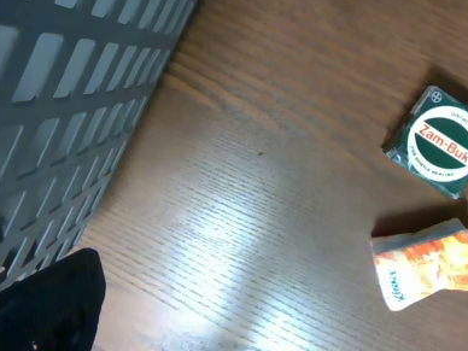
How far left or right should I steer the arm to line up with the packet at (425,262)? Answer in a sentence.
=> To line the gripper up with the packet at (425,262), it needs to move 10 centimeters right.
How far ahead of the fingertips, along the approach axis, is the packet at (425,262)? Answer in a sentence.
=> The approach-axis offset between the TCP and the packet at (425,262) is 15 centimeters.
